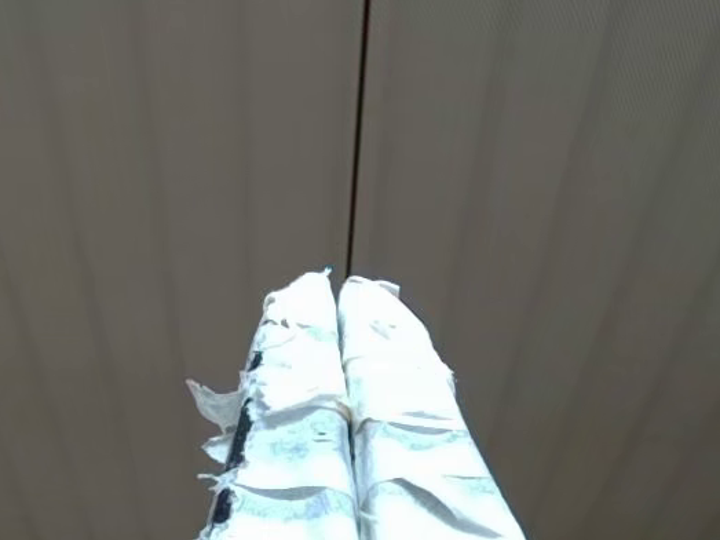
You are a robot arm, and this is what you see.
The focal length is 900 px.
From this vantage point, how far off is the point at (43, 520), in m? 0.681 metres
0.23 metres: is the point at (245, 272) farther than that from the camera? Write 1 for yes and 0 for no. 1
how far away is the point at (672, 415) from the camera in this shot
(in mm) 604 millimetres
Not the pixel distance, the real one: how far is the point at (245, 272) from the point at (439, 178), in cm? 11.9 centimetres
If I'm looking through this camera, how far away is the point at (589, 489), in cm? 66.5 centimetres
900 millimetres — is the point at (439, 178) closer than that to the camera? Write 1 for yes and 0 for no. 1
